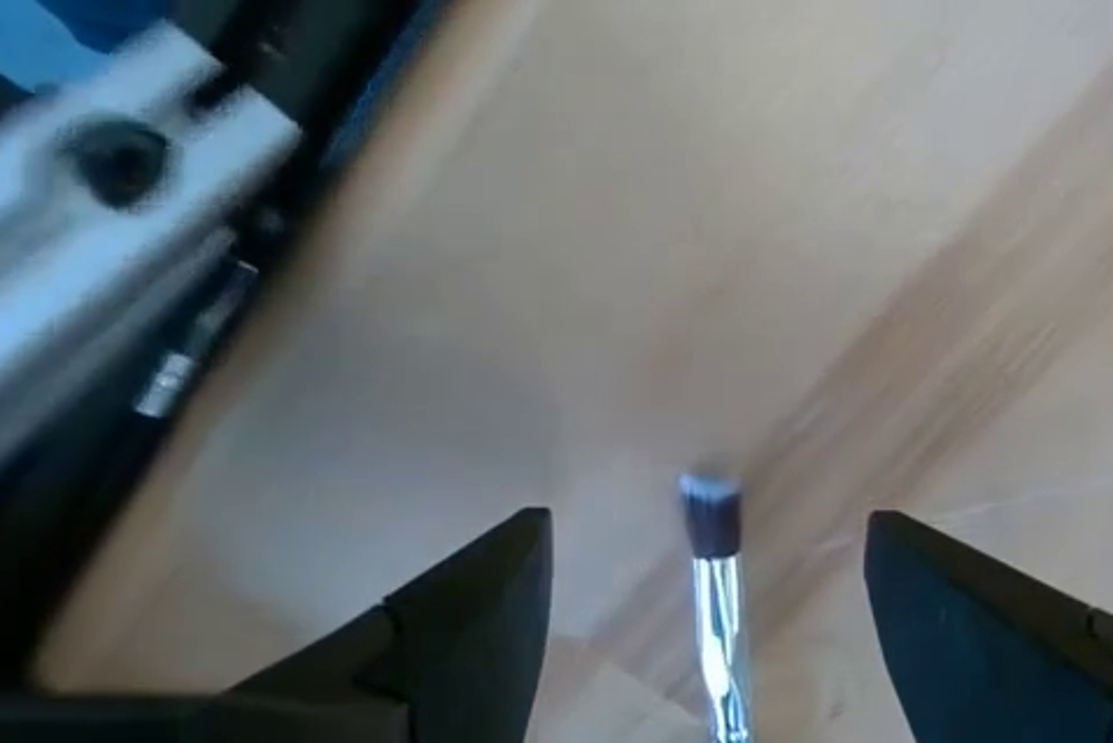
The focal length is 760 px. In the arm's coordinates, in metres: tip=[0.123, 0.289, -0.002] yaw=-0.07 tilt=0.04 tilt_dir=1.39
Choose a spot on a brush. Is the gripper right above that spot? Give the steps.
Brush: pixel (715, 618)
Where the gripper would land: (714, 516)
Error right in the picture ≈ 0.001 m
Error up in the picture ≈ -0.019 m
Picture right, in the arm's axes = (cos(yaw), sin(yaw)) = (cos(-0.07), sin(-0.07)) = (0.998, -0.070)
Picture up, in the arm's axes = (-sin(yaw), cos(yaw)) = (0.070, 0.998)
Move = error right · picture right + error up · picture up = 0.001 · (0.998, -0.070) + (-0.019) · (0.070, 0.998) = (0.000, -0.019) m
Target = tip + move = (0.123, 0.289) + (0.000, -0.019) = (0.123, 0.270) m
Distance to move = √(0.000² + (-0.019)²) = 0.019 m
Lined up (within 0.02 m)? 0.019 < 0.02, so yes
